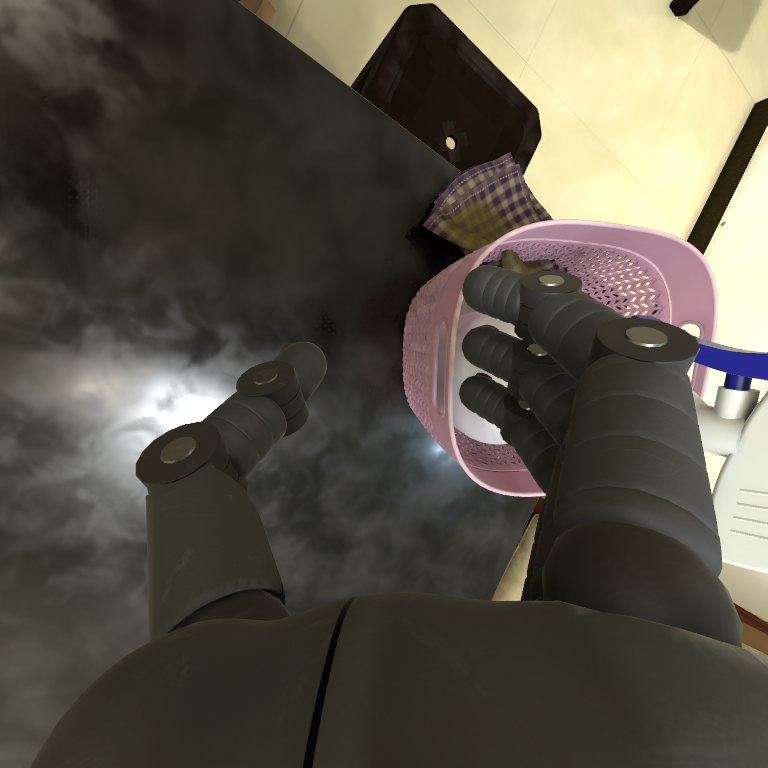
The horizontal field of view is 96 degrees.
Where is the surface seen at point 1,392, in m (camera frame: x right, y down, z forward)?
(-0.240, 0.005, 0.215)

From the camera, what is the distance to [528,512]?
15.07 inches

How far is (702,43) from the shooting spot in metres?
1.28

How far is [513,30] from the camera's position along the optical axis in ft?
3.40

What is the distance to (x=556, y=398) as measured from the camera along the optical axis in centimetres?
9.5

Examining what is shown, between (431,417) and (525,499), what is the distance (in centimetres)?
22.0

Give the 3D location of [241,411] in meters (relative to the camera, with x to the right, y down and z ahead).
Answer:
(-0.042, 0.008, 0.101)

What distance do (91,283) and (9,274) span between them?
0.132ft

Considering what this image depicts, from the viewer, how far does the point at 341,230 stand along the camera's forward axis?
0.867ft

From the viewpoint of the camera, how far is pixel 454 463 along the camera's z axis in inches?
13.31

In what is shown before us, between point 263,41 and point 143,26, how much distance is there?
0.07 meters

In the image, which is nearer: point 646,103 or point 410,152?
point 410,152

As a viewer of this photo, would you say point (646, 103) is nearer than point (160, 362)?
No

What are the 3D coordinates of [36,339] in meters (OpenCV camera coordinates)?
(-0.219, -0.028, 0.216)

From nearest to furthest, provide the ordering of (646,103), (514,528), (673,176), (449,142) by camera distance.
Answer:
(514,528)
(449,142)
(646,103)
(673,176)

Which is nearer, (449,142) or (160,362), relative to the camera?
(160,362)

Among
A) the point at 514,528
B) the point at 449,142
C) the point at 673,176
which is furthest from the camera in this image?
the point at 673,176

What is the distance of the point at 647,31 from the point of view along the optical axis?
1.19m

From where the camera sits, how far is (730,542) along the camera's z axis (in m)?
0.12

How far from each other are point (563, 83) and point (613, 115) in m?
0.24

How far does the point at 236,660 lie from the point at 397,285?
27.6cm

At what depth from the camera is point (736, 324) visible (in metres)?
1.18

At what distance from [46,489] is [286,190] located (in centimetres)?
26.4
